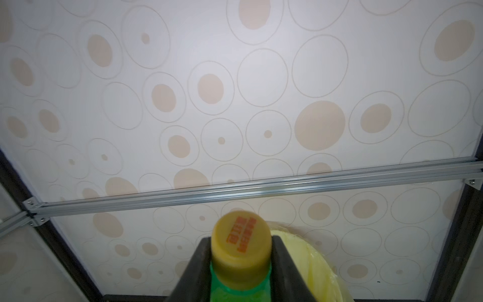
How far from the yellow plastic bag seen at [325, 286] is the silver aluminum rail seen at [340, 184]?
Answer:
Approximately 20.6 cm.
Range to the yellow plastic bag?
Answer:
Approximately 36.3 cm.
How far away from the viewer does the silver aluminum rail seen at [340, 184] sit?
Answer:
Approximately 38.4 cm.
